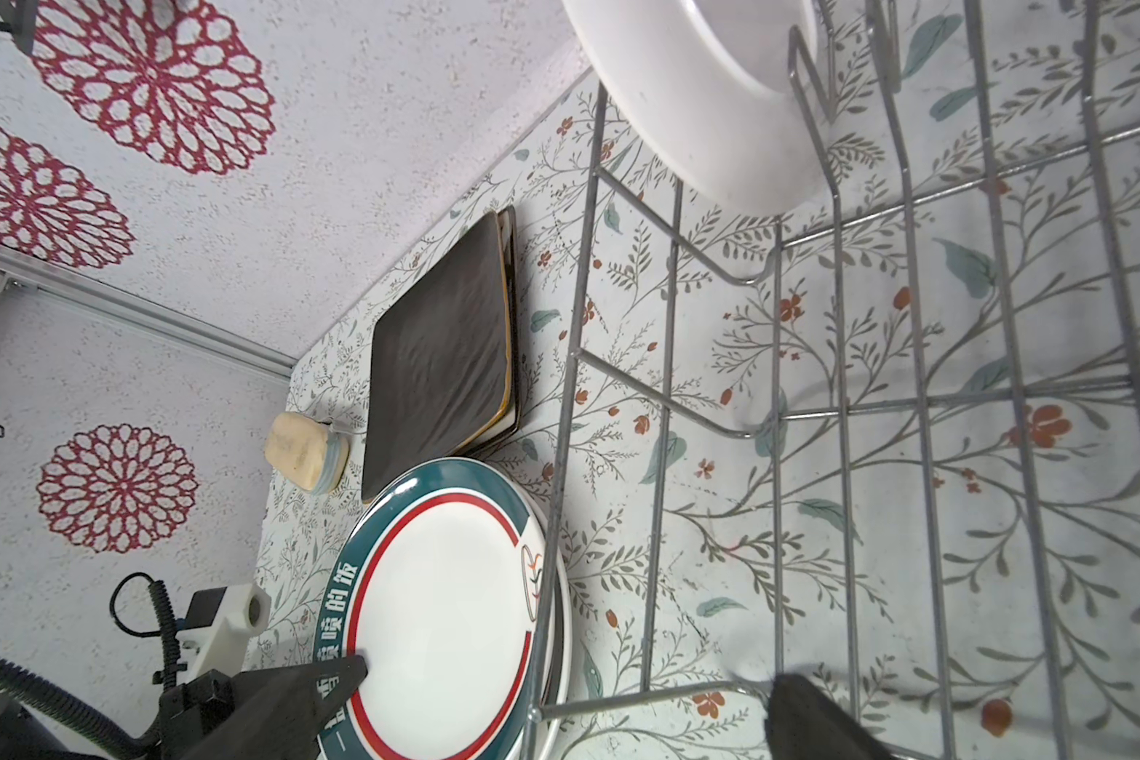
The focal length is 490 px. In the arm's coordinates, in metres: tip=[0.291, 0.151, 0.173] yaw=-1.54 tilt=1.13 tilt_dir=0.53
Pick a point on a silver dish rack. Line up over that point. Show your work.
Silver dish rack: pixel (848, 408)
Spot straight below the gripper: (822, 687)
Gap right in the picture ≈ 0.038 m
Gap up in the picture ≈ 0.102 m
Picture right, in the arm's axes = (cos(yaw), sin(yaw)) = (cos(-1.54), sin(-1.54)) = (0.031, -1.000)
Picture up, in the arm's axes = (-sin(yaw), cos(yaw)) = (1.000, 0.031)
Move = gap right * picture right + gap up * picture up = 0.038 * (0.031, -1.000) + 0.102 * (1.000, 0.031) = (0.103, -0.035) m
Target = tip + move = (0.291, 0.151) + (0.103, -0.035) = (0.394, 0.116) m
Distance to move = sqrt(0.103^2 + (-0.035)^2) = 0.109 m
Lined up to begin with (within 0.02 m)? 0.109 >= 0.02, so no
